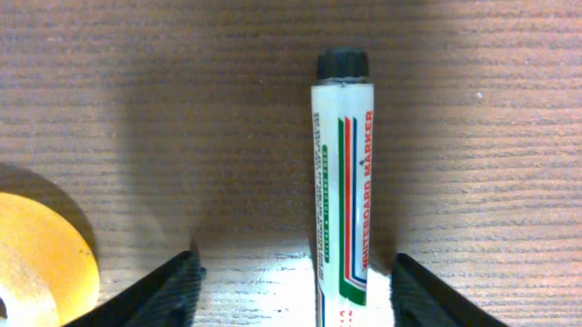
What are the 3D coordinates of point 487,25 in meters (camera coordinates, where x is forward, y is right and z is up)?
(0.082, 0.055, 0.039)

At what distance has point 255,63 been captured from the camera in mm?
82

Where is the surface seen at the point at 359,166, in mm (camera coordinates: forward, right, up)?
(74, 16, -1)

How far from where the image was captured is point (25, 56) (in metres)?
0.080

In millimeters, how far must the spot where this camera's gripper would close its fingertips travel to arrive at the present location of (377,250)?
29

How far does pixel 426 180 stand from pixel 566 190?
4.8 cm

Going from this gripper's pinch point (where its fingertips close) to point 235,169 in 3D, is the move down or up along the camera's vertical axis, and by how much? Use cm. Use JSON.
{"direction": "up", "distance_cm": 3.2}

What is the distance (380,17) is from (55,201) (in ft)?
0.362

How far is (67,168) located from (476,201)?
0.417 feet

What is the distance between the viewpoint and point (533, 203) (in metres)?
0.096

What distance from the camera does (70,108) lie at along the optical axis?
0.083 metres

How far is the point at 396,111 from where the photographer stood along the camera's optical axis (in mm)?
87

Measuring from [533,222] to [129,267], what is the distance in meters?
0.134

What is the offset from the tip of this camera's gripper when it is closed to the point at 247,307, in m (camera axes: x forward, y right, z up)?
(0.006, -0.015, -0.016)

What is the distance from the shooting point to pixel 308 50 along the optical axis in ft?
0.269

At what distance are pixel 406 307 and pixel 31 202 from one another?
0.115 m

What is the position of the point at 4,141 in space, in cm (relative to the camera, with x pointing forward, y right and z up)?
(8.5, -8.4, 0.7)

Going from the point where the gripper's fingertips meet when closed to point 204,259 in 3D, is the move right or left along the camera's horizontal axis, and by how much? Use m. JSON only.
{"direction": "left", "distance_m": 0.028}

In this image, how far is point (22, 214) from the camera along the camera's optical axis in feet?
0.267

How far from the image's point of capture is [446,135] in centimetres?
8.9

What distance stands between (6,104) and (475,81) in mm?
134

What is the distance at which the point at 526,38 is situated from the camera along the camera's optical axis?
84 millimetres
